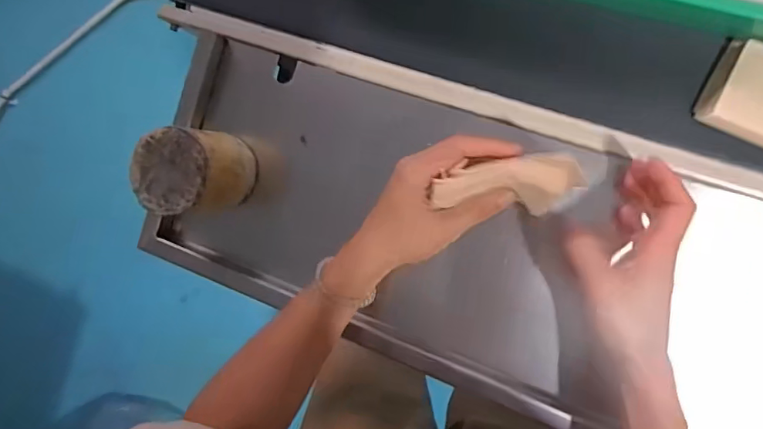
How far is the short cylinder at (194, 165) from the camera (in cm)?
50.2
